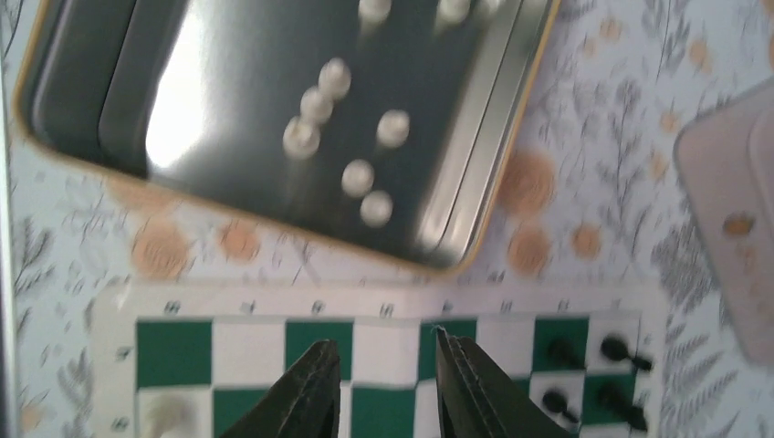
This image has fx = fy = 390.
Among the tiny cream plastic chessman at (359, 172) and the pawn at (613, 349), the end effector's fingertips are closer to the tiny cream plastic chessman.
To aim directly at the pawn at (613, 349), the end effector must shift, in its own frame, down.
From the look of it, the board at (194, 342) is 20.3 centimetres from the camera.
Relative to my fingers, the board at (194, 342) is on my left.
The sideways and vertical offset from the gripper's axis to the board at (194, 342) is 10.5 centimetres to the left and 7.2 centimetres down.
